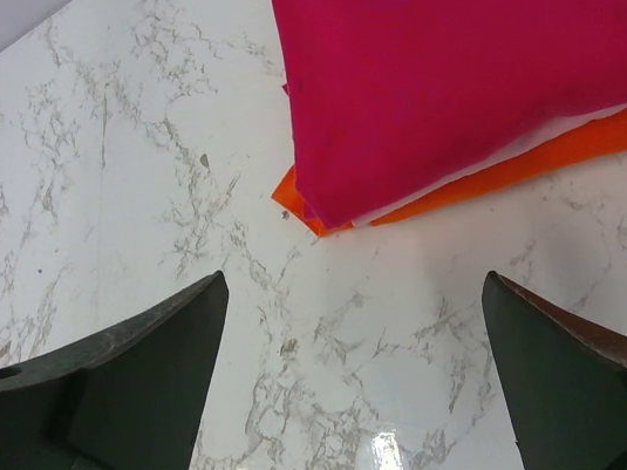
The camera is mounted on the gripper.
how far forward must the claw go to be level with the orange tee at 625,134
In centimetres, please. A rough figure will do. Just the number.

8

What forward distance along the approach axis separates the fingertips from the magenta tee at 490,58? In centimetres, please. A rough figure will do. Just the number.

8

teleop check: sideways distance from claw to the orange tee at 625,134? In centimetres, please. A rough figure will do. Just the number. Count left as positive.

-12

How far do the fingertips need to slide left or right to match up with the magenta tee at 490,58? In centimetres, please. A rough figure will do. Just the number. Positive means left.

-5

